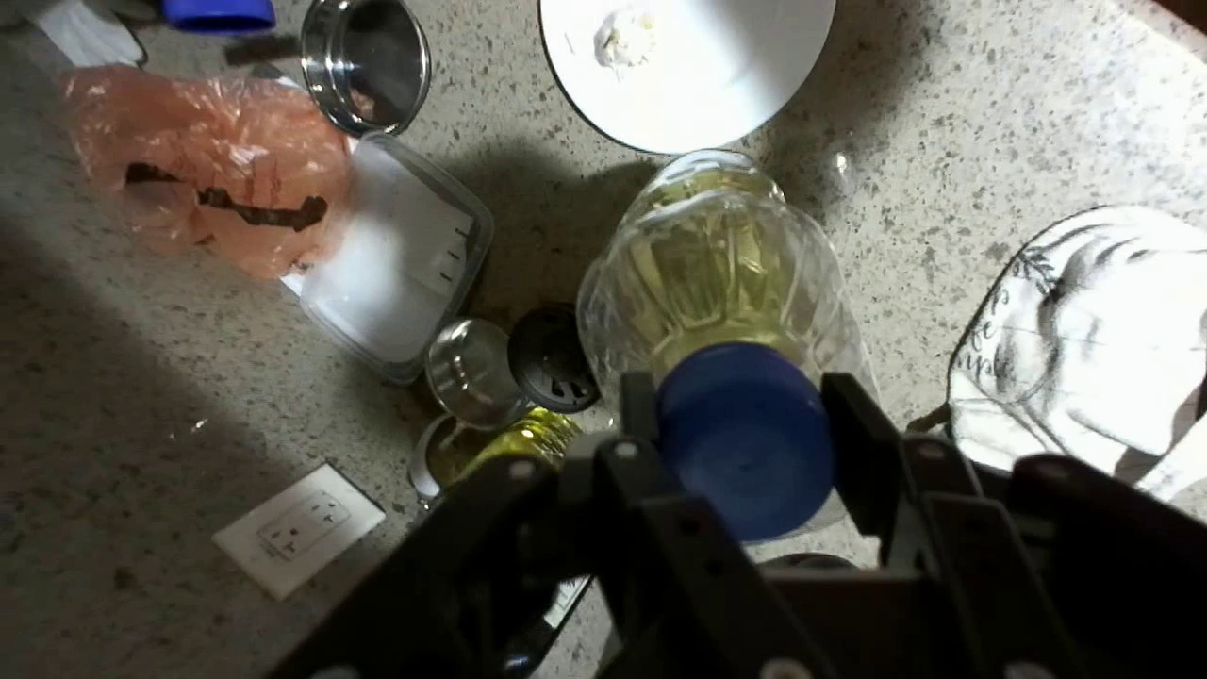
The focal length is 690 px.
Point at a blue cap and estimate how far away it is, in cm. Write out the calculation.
Location: (745, 462)
Edges: (678, 364), (821, 507)
Apparent size = sqrt((821 - 678)^2 + (507 - 364)^2) = 202 px
True size ≈ 4.5 cm
Distance from the camera = focal length * true size / apparent size = 690 * 4.5 / 202 = 15.4 cm
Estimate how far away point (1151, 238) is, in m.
0.435
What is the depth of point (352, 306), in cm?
70.4
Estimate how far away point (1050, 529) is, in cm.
11.4
